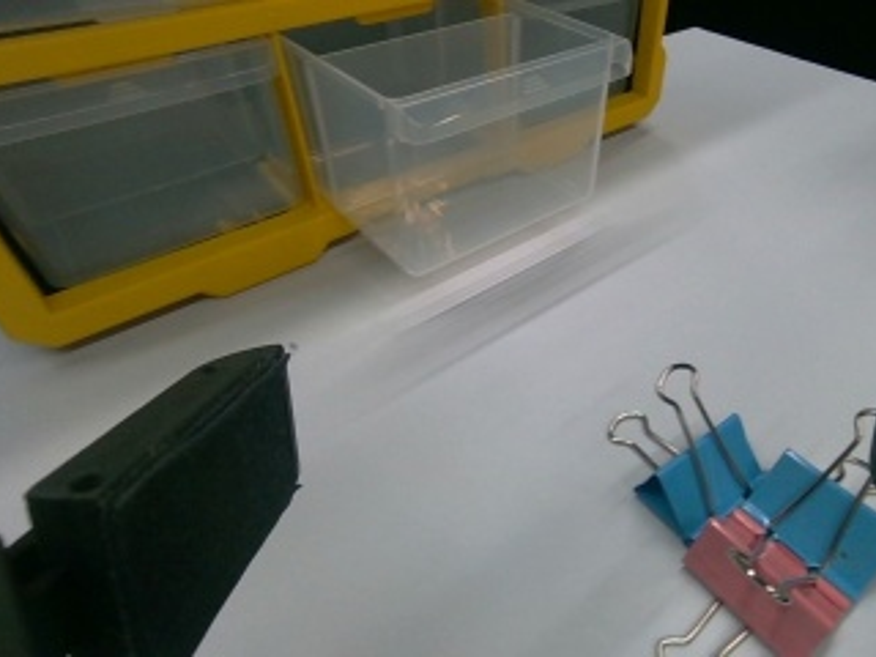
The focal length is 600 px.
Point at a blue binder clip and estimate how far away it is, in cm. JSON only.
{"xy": [699, 485], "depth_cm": 20.0}
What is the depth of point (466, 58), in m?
0.291
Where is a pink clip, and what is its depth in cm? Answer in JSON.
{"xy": [792, 609], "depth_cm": 17.0}
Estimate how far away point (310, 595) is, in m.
0.185
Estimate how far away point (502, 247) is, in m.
0.320
